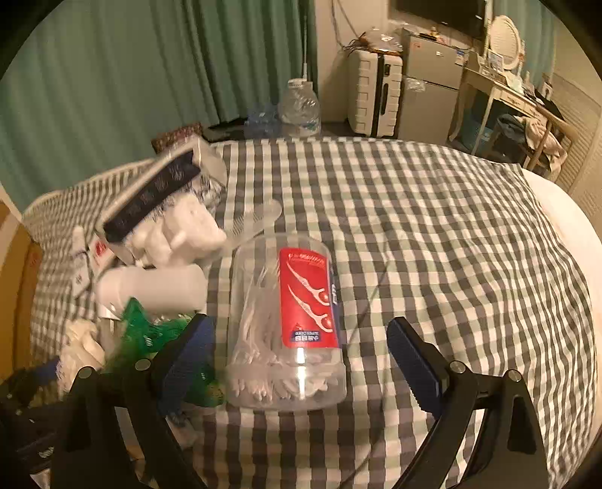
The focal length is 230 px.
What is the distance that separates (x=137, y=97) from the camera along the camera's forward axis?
768 millimetres

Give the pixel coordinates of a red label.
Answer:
[289, 323]

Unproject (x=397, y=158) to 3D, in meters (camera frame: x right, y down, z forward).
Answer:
(0.105, -0.102, 0.221)

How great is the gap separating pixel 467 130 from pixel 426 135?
469mm

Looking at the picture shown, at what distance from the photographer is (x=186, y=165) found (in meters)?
0.151

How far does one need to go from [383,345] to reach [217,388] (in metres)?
0.107

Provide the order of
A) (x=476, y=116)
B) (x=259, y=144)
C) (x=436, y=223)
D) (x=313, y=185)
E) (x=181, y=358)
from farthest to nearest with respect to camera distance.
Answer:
(x=476, y=116) > (x=259, y=144) > (x=313, y=185) > (x=436, y=223) > (x=181, y=358)

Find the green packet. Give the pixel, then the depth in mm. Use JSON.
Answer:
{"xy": [150, 334], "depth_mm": 104}

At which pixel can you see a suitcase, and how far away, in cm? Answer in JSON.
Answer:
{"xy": [372, 94], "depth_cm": 104.2}

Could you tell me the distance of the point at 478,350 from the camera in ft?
0.374

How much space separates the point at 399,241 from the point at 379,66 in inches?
50.24

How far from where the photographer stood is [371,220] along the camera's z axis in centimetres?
18.7

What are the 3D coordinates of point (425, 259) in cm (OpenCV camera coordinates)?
(9.8, 0.6, 16.3)

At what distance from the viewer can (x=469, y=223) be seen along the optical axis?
177mm

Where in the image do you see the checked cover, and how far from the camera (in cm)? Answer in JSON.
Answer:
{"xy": [432, 245], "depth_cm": 16.9}

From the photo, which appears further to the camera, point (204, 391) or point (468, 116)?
point (468, 116)

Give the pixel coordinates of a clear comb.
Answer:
(260,222)

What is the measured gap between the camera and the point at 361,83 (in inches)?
39.27

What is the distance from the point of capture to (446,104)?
99.2 centimetres

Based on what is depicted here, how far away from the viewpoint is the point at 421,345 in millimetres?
79

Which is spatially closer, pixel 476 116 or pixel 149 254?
pixel 149 254

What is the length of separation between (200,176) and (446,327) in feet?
0.704
